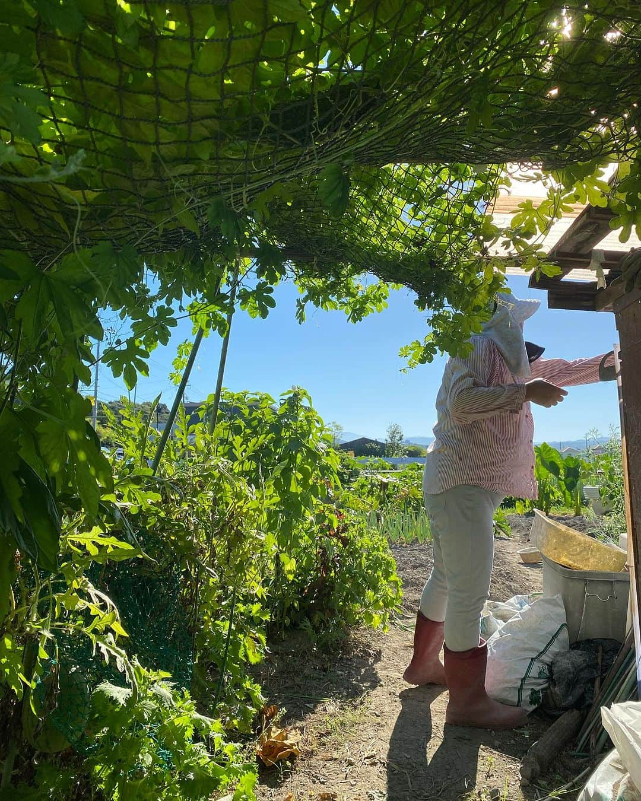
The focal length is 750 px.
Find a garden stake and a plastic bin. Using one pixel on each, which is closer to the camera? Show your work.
Garden stake: at (224, 352), depth ~ 258.0 cm
Plastic bin: at (590, 600), depth ~ 295.5 cm
Compare the depths: 258.0 < 295.5
Closer: garden stake
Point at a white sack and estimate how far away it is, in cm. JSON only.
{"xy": [526, 652], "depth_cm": 286.1}
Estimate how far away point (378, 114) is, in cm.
139.9
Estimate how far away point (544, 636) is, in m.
2.882
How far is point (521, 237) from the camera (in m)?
2.123
